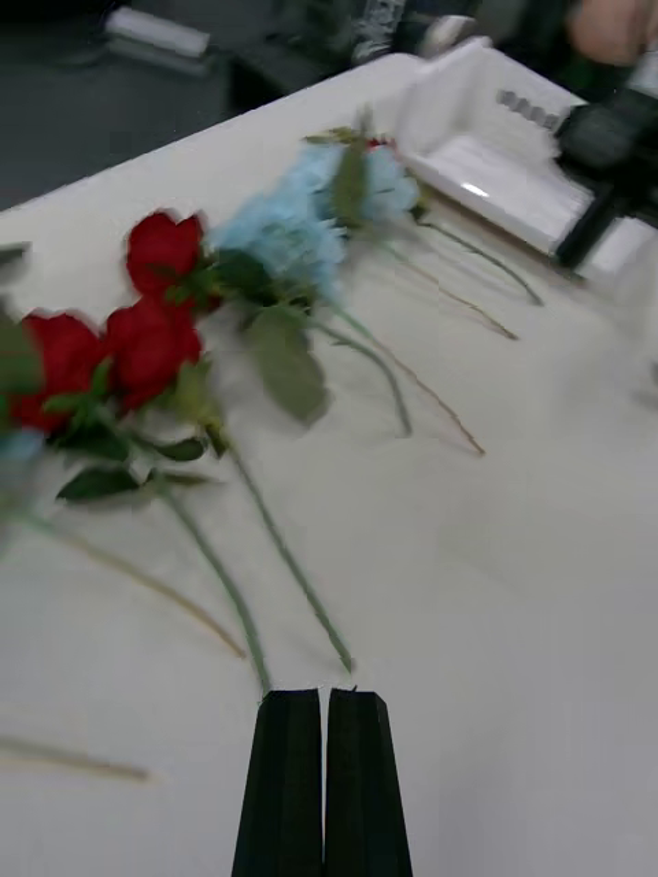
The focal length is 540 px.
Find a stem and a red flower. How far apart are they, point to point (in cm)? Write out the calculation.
Stem: at (218, 436), depth ≈ 36.2 cm
Red flower: at (147, 348), depth ≈ 37.2 cm
Gap in the image plane ≈ 8.0 cm
Depth gap = 37.2 - 36.2 = 1.0 cm
Straight-line distance = √(gap in the image plane² + depth gap²) = √(8.0² + 1.0²) = 8.1 cm
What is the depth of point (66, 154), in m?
1.756
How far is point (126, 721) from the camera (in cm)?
30.7
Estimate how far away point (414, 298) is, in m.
0.597
